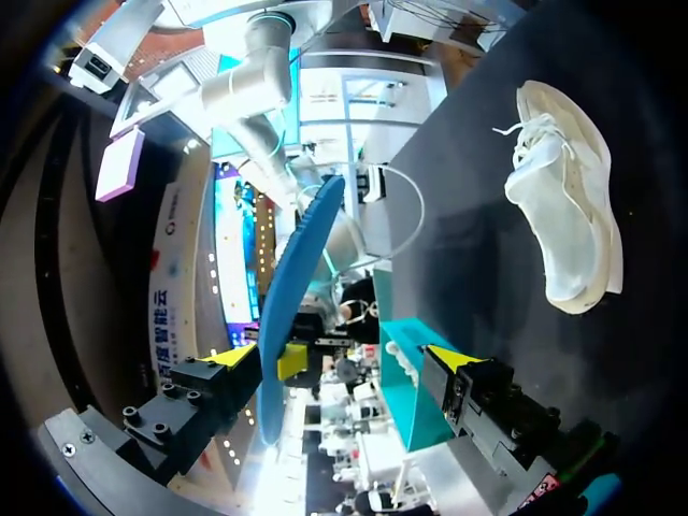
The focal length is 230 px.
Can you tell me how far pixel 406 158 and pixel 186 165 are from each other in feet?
19.181

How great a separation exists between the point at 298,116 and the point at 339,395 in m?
5.923

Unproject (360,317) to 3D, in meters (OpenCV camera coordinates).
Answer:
(0.140, 0.411, 1.685)

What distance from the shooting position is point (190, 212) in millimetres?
4350

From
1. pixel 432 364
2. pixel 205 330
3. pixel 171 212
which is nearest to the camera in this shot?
pixel 432 364

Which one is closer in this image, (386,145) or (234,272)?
(386,145)

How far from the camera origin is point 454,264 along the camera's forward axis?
1.716 ft

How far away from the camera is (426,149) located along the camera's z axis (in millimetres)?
589

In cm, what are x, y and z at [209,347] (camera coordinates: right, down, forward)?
(-357.3, 227.0, 506.4)

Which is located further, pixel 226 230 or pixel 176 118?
pixel 226 230

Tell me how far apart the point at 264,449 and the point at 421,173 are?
7384mm

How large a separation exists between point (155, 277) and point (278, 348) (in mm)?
5893

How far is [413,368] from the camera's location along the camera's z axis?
1.524 ft

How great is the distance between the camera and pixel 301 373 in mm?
274

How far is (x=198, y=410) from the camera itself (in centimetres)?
5.0

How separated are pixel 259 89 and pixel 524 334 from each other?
620mm

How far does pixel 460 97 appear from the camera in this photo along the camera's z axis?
35.9 centimetres

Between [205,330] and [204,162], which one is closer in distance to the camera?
[204,162]

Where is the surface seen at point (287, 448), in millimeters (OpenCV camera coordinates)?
(-1515, 5152, 4629)

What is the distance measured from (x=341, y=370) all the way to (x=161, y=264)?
15.437 feet

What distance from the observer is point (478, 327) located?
1.375 ft

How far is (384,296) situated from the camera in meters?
1.178

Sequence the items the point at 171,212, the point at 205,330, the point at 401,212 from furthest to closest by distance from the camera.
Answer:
1. the point at 205,330
2. the point at 171,212
3. the point at 401,212
